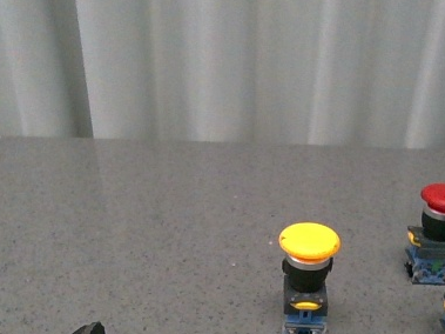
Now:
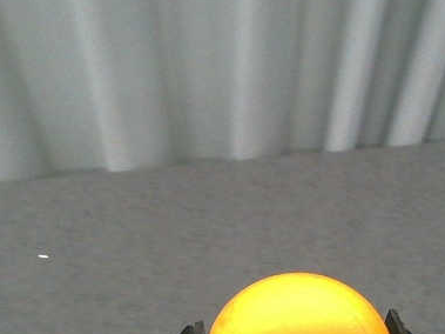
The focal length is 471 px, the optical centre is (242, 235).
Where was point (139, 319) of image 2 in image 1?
[351, 206]
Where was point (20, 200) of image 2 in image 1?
[246, 152]
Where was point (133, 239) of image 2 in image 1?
[336, 174]
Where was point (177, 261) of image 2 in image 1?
[374, 186]
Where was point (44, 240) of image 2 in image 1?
[268, 169]
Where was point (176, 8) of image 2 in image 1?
[386, 21]
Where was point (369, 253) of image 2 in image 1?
out of view
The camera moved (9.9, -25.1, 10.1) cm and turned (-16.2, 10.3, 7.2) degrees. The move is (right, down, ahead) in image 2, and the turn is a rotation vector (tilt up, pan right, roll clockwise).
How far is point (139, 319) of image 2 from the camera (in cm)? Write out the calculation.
In image 1: (351, 206)
Lens distortion: small
Corrected for the turn = (351, 206) rotated by (16.2, -10.3, -7.2) degrees = (255, 60)
Parallax in y = 60 - 319 = -259 px
Pixels from centre = 60 - 235 = -175 px
Depth = (focal length * move down - pixels from centre * move ahead) / parallax = (471 * (-25.1) - (-175) * 10.1) / (-259) = (-11822.1 - (-1767.5)) / (-259) = -10054.6 / (-259) = 38.8 cm
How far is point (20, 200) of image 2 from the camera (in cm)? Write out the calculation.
In image 1: (246, 152)
Lens distortion: small
Corrected for the turn = (246, 152) rotated by (16.2, -10.3, -7.2) degrees = (135, 6)
Parallax in y = 6 - 200 = -194 px
Pixels from centre = 6 - 235 = -229 px
Depth = (focal length * move down - pixels from centre * move ahead) / parallax = (471 * (-25.1) - (-229) * 10.1) / (-194) = (-11822.1 - (-2312.9)) / (-194) = -9509.2 / (-194) = 49.0 cm
